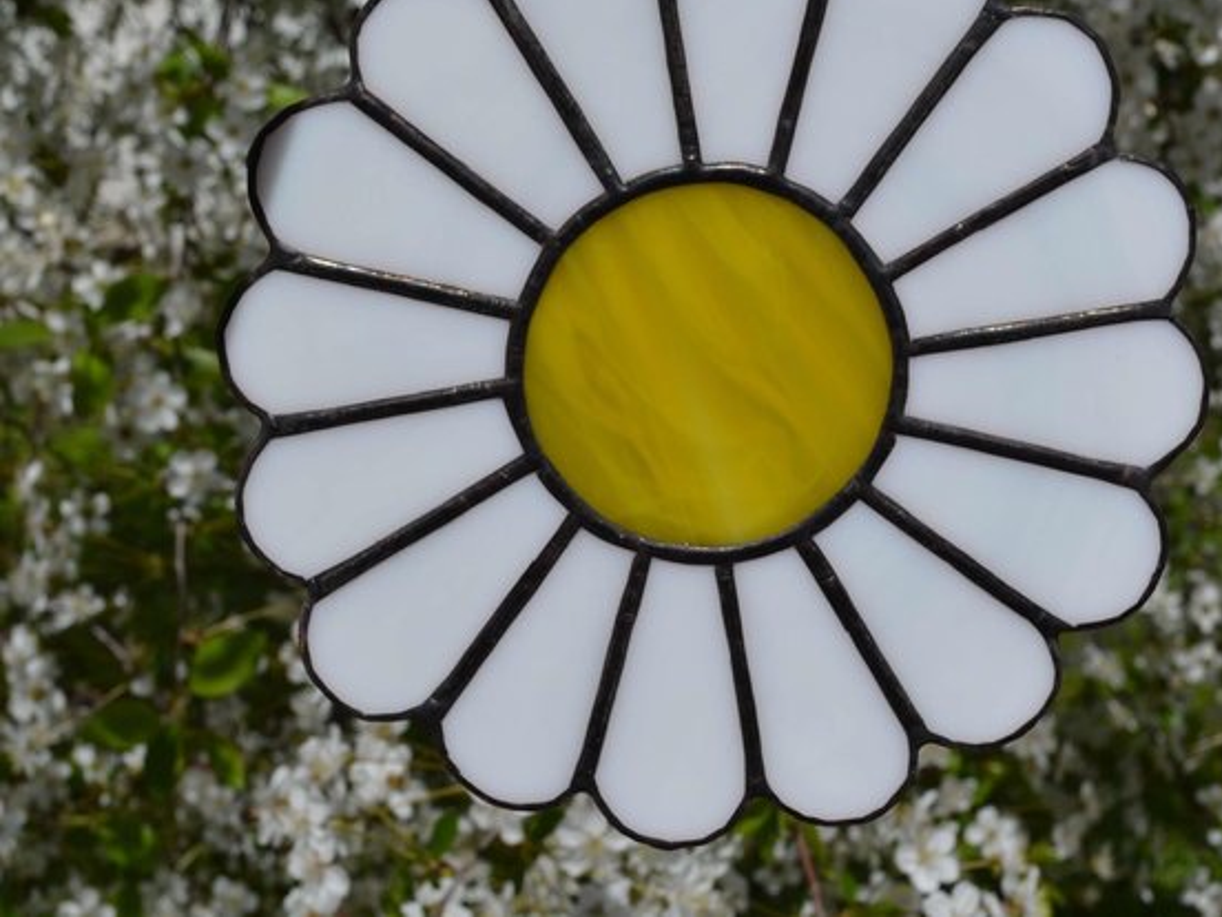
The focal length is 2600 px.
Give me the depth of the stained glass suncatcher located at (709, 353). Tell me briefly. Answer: 0.462 m.
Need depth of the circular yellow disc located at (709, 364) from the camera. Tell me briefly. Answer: About 0.462 m from the camera.
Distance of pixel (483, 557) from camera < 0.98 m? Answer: Yes
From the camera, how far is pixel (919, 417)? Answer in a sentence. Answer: Its depth is about 0.466 m.
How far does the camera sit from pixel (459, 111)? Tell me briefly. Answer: Looks like 0.464 m.
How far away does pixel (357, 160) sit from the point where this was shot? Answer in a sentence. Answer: The camera is 0.463 m from pixel (357, 160).
